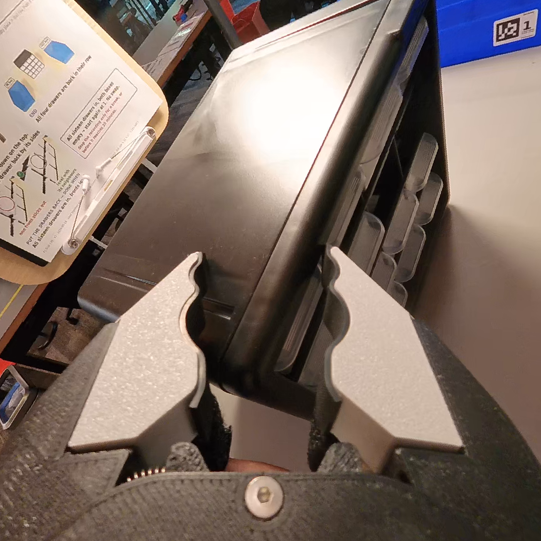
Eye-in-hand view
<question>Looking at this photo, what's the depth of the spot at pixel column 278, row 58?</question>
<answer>About 9.0 inches</answer>
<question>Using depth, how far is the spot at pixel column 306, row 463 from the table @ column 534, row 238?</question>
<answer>About 11.6 inches</answer>
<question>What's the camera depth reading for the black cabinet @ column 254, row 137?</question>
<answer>About 7.6 inches</answer>
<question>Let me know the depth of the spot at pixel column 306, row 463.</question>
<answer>About 11.1 inches</answer>
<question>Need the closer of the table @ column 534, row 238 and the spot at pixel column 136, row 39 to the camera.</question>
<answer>The table @ column 534, row 238</answer>
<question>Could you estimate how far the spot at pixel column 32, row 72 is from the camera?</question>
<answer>About 14.7 inches</answer>
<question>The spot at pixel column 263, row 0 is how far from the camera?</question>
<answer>About 86.6 inches</answer>
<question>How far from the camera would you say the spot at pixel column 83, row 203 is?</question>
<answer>About 16.3 inches</answer>
